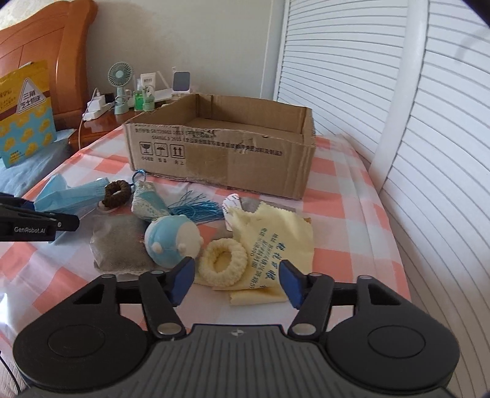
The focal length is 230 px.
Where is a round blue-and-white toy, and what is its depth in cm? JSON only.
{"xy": [172, 238], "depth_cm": 17.1}
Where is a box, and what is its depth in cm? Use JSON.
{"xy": [247, 144], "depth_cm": 25.2}
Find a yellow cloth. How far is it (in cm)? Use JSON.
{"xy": [271, 234], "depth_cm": 22.0}
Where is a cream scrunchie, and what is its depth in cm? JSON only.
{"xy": [228, 277], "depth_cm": 17.4}
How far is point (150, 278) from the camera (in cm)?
8.6
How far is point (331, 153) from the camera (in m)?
0.42
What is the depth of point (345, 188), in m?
0.32
